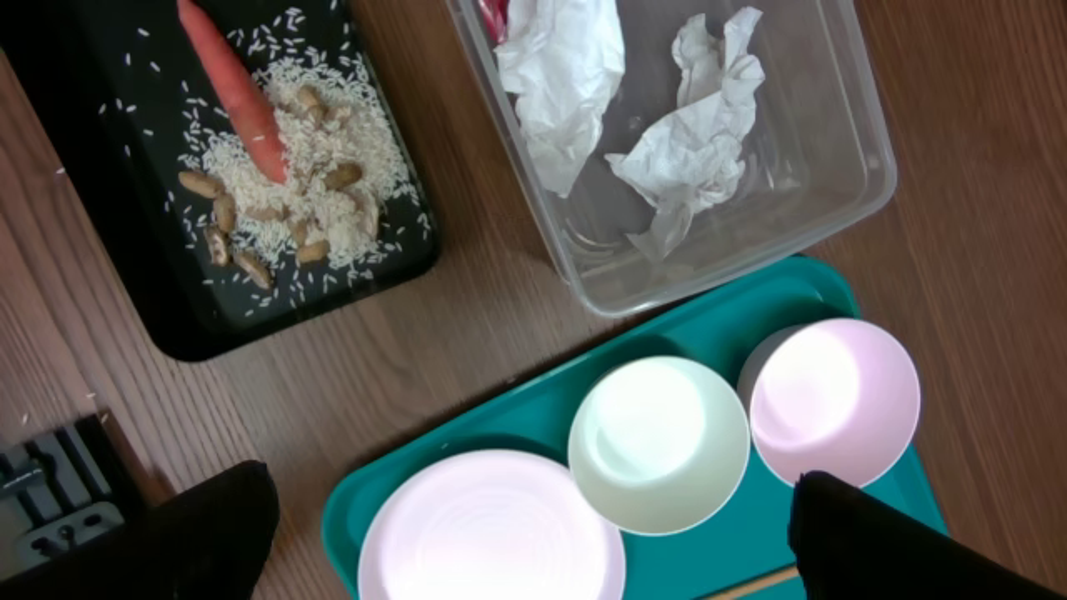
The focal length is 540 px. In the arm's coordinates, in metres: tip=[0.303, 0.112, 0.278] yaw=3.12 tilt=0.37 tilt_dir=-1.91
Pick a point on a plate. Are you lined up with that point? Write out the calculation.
Plate: at (487, 530)
Spot straight below the gripper: (484, 306)
Gap right in the image ≈ 0.002 m
Gap up in the image ≈ -0.163 m
Image right, in the arm's axes = (cos(yaw), sin(yaw)) = (cos(3.12), sin(3.12)) = (-1.000, 0.022)
Image up, in the arm's axes = (-sin(yaw), cos(yaw)) = (-0.022, -1.000)
Move = gap right × image right + gap up × image up = 0.002 × (-1.000, 0.022) + (-0.163) × (-0.022, -1.000) = (0.002, 0.163) m
Goal = tip + move = (0.303, 0.112) + (0.002, 0.163) = (0.305, 0.275) m
Distance to move = √(0.002² + 0.163²) = 0.163 m
Lined up (within 0.02 m)? 0.163 ≥ 0.02, so no
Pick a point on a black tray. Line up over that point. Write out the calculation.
Black tray: at (69, 39)
Spot straight below the gripper: (484, 306)
Gap right in the image ≈ -0.255 m
Gap up in the image ≈ 0.166 m
Image right, in the arm's axes = (cos(yaw), sin(yaw)) = (cos(3.12), sin(3.12)) = (-1.000, 0.022)
Image up, in the arm's axes = (-sin(yaw), cos(yaw)) = (-0.022, -1.000)
Move = gap right × image right + gap up × image up = -0.255 × (-1.000, 0.022) + 0.166 × (-0.022, -1.000) = (0.251, -0.172) m
Goal = tip + move = (0.303, 0.112) + (0.251, -0.172) = (0.554, -0.060) m
Distance to move = √(0.251² + (-0.172)²) = 0.304 m
Lined up before the move (within 0.02 m)? 0.304 ≥ 0.02, so no
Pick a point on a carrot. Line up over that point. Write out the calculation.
Carrot: at (242, 99)
Spot straight below the gripper: (484, 306)
Gap right in the image ≈ -0.146 m
Gap up in the image ≈ 0.128 m
Image right, in the arm's axes = (cos(yaw), sin(yaw)) = (cos(3.12), sin(3.12)) = (-1.000, 0.022)
Image up, in the arm's axes = (-sin(yaw), cos(yaw)) = (-0.022, -1.000)
Move = gap right × image right + gap up × image up = -0.146 × (-1.000, 0.022) + 0.128 × (-0.022, -1.000) = (0.143, -0.131) m
Goal = tip + move = (0.303, 0.112) + (0.143, -0.131) = (0.446, -0.019) m
Distance to move = √(0.143² + (-0.131)²) = 0.194 m
Lined up before the move (within 0.02 m)? 0.194 ≥ 0.02, so no
